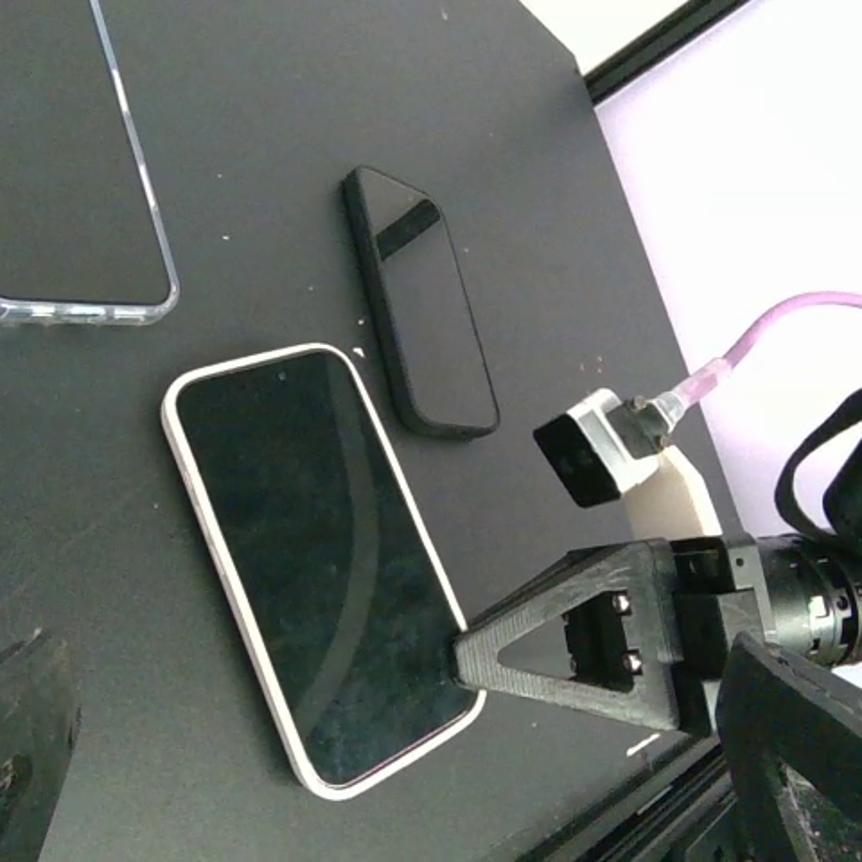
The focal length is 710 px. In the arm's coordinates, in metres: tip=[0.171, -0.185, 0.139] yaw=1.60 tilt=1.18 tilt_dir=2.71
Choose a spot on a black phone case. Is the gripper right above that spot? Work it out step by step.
Black phone case: pixel (433, 426)
Going straight down, the gripper lands at: (9, 750)
Offset right in the picture ~ 0.153 m
Offset up in the picture ~ 0.158 m
Picture right, in the arm's axes = (cos(yaw), sin(yaw)) = (cos(1.60), sin(1.60)) = (-0.029, 1.000)
Picture up, in the arm's axes = (-sin(yaw), cos(yaw)) = (-1.000, -0.029)
Move = offset right * picture right + offset up * picture up = 0.153 * (-0.029, 1.000) + 0.158 * (-1.000, -0.029) = (-0.162, 0.148) m
Goal = tip + move = (0.171, -0.185) + (-0.162, 0.148) = (0.009, -0.037) m
Length of the move = sqrt((-0.162)**2 + 0.148**2) = 0.219 m
Lined up (within 0.02 m)? 0.219 >= 0.02, so no
